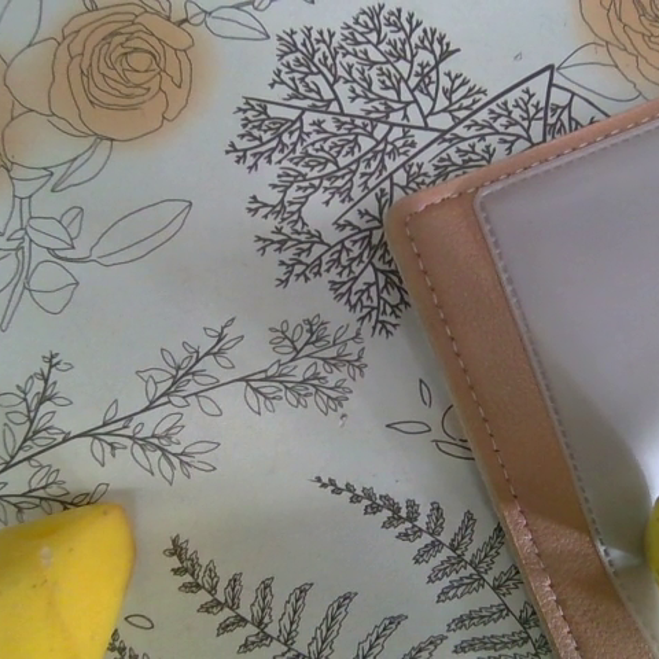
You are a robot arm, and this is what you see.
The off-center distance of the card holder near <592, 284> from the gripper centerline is 4 cm right.
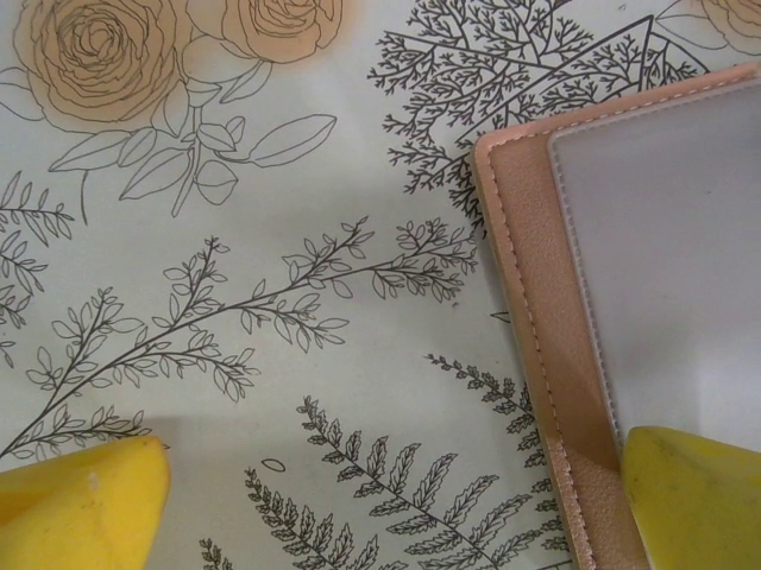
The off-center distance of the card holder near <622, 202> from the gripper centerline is 5 cm right.
